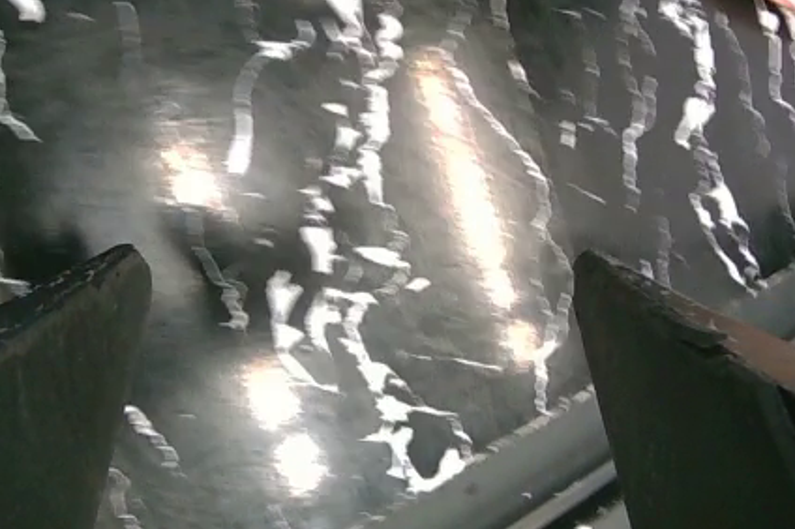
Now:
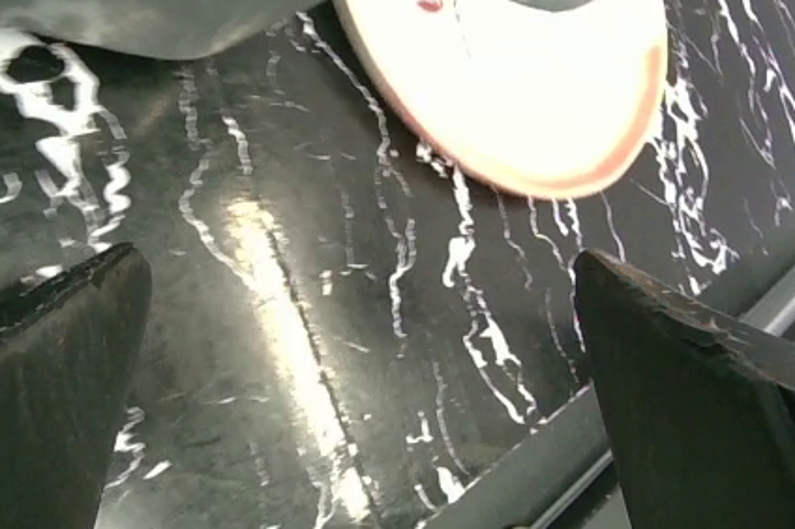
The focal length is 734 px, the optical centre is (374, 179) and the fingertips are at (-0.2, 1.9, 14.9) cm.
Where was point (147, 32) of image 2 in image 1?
out of view
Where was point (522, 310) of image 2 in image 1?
[755, 175]
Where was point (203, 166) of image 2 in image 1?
[462, 17]
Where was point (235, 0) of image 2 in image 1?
out of view
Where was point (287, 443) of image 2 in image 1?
[523, 275]
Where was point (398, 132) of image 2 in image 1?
out of view
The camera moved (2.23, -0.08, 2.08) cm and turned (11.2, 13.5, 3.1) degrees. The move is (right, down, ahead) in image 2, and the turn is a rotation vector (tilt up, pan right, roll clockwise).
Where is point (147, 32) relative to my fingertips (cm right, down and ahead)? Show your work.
Match in image 1: out of view, so can't triangulate
Depth ≈ 19.1 cm
Right of the camera = (x - centre x) × depth / focal length = (147 - 374) × 19.1 / 734 = -5.9 cm
Down from the camera = (y - centre y) × depth / focal length = (32 - 179) × 19.1 / 734 = -3.8 cm
From the fingertips = (right, down, depth) - fingertips = (-5.9, -3.8, 19.1) - (-0.2, 1.9, 14.9) = (-5.7, -5.7, 4.2) cm
If I closed now, would that point be between the fingertips? no
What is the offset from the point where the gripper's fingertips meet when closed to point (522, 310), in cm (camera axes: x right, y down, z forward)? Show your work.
Match in image 1: (755, 175)
Lens distortion: small
Corrected for the turn = (755, 175) rotated by (-11.2, -13.5, -3.1) degrees = (563, 300)
Parallax in x = 563 - 522 = 41 px
Pixels from centre = 563 - 374 = 189 px
Depth = (focal length × move right - pixels from centre × move ahead) / parallax = (734 × 2.23 - 189 × 2.08) / 41 = (1636.82 - 393.12) / 41 = 1243.7 / 41 = 30.3 cm
Right of the camera = (x - centre x) × depth / focal length = (522 - 374) × 30.3 / 734 = 6.1 cm
Down from the camera = (y - centre y) × depth / focal length = (310 - 179) × 30.3 / 734 = 5.4 cm
From the fingertips = (right, down, depth) - fingertips = (6.1, 5.4, 30.3) - (-0.2, 1.9, 14.9) = (6.3, 3.5, 15.4) cm
If I closed now, would that point be between the fingertips? no
